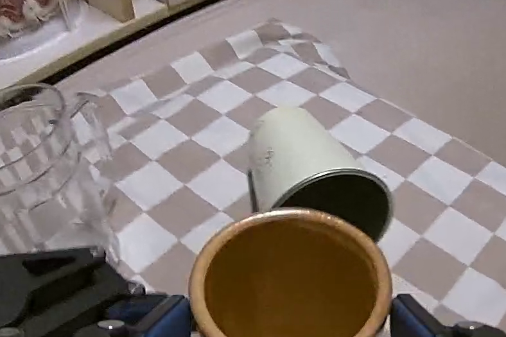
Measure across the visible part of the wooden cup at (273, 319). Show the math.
Physical size ≈ 5.3 cm
Opposite edges: (195, 319), (384, 319)
Size in the image = 384 - 195 = 189 px
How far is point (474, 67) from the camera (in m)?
0.620
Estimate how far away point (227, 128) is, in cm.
41.1
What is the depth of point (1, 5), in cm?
52.9
